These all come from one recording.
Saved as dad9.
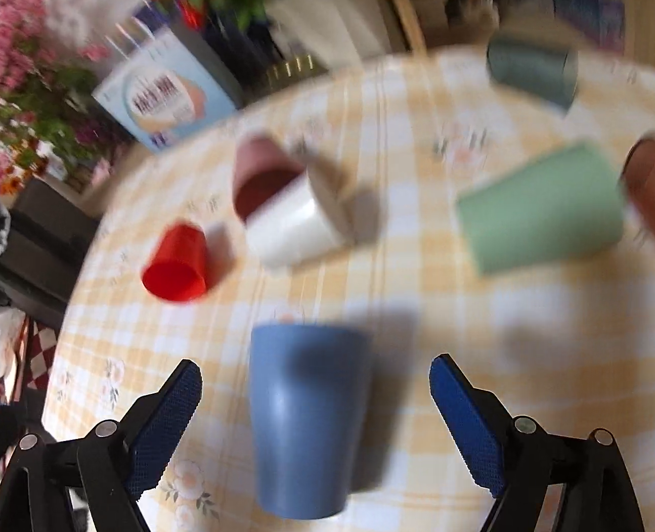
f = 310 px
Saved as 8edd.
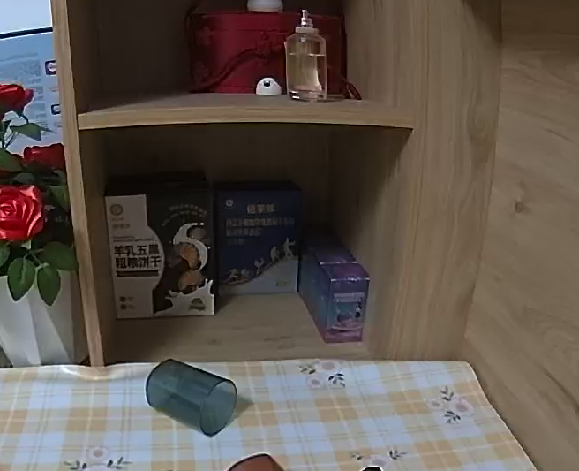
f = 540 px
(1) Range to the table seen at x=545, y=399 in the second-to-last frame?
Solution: 14.2 cm
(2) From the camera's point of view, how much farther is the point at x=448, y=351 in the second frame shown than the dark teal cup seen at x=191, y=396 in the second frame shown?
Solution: 21.6 cm
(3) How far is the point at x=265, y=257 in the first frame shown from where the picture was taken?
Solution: 23.4 cm
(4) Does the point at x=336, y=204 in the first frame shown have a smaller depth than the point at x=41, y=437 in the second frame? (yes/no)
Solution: yes
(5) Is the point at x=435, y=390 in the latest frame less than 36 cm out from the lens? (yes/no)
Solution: no
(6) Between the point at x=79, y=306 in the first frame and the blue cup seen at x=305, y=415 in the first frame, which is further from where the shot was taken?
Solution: the point at x=79, y=306 in the first frame
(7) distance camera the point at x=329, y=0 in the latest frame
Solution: 89.6 cm
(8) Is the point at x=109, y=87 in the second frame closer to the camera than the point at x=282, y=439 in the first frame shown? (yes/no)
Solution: no
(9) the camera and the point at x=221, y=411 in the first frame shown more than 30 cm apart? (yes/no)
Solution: no
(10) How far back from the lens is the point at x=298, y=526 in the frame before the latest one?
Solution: 15.7 cm
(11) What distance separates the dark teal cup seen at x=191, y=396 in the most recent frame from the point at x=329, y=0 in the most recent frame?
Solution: 69.1 cm
